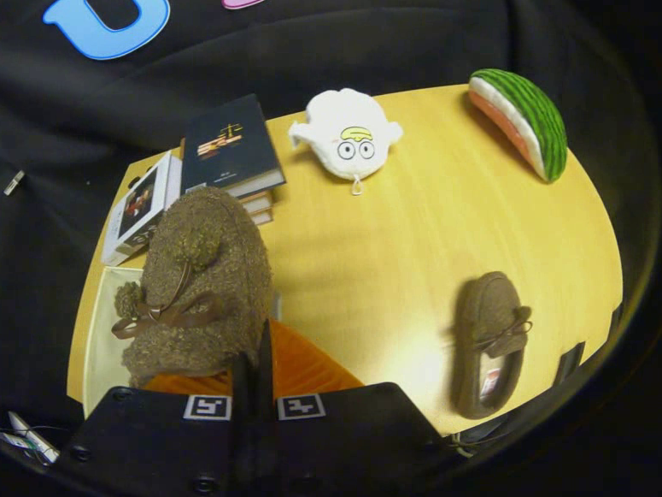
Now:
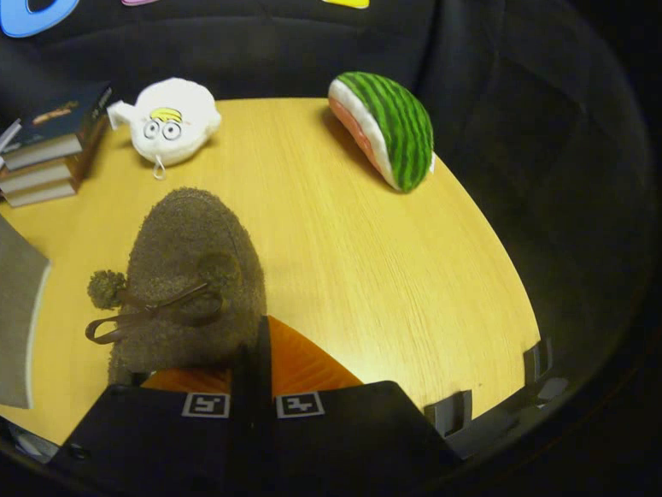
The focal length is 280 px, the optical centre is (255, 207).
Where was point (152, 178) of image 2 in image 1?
[349, 194]
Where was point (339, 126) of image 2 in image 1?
[488, 122]
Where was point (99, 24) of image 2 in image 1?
[205, 33]
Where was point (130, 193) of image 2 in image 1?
[332, 212]
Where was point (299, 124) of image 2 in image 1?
[451, 121]
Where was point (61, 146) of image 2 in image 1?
[262, 180]
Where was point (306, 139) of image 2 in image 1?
[464, 137]
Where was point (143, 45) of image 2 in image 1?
[264, 51]
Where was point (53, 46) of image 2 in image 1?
[158, 62]
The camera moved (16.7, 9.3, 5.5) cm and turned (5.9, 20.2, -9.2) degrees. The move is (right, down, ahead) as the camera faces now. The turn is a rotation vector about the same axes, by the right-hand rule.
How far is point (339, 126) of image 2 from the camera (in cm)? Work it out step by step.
In image 1: (488, 122)
Lens distortion: too large to triangulate
Estimated depth ≈ 55.3 cm
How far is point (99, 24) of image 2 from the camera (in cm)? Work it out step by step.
In image 1: (205, 33)
Lens distortion: too large to triangulate
Estimated depth ≈ 49.0 cm
